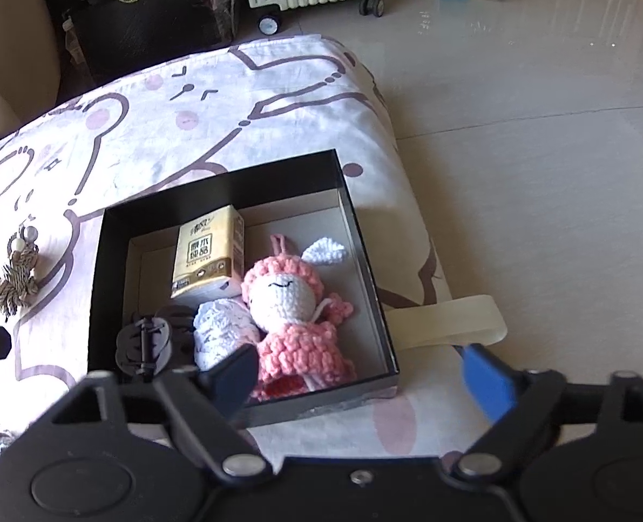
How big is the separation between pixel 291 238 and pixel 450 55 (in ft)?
2.193

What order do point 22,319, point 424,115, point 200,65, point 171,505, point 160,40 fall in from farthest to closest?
1. point 160,40
2. point 424,115
3. point 200,65
4. point 22,319
5. point 171,505

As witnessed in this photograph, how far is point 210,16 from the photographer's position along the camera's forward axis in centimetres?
79.0

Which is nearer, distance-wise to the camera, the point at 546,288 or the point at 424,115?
the point at 546,288

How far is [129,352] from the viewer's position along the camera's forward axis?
24.7cm

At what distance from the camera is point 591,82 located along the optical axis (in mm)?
678

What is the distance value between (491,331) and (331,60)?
1.288ft

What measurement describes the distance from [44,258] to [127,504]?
43.5cm

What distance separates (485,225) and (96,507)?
55.7 cm

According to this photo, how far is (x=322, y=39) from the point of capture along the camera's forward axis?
51.7 centimetres

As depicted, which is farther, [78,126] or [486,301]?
[78,126]

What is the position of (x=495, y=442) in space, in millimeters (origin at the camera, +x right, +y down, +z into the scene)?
(29, 32, 59)

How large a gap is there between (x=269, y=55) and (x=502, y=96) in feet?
1.483

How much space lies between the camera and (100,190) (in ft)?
1.353

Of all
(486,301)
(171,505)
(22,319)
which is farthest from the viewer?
(22,319)

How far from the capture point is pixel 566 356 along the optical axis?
41.6cm

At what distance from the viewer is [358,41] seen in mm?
823

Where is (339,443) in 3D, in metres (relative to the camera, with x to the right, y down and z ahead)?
(0.010, 0.123, 0.250)

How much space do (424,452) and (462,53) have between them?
0.814 m

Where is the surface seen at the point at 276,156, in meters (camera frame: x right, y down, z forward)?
(-0.046, -0.104, 0.394)

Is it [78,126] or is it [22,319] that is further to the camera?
[78,126]

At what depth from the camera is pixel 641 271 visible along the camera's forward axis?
0.451 metres

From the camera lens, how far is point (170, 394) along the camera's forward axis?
0.078 meters
